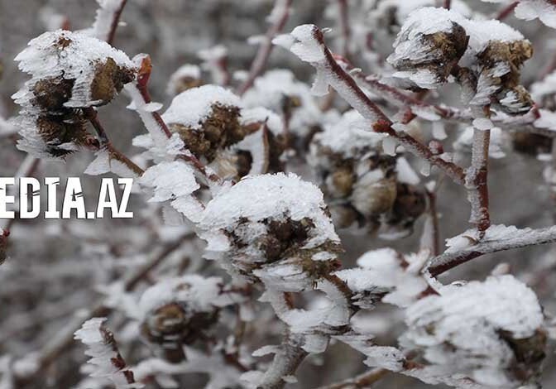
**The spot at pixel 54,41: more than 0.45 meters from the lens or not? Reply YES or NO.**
NO

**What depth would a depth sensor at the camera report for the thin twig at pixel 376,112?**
The depth is 0.228 meters.

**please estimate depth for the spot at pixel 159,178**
Somewhere near 0.221 meters.

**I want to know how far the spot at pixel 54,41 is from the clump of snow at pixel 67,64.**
I'd say 0.006 meters.

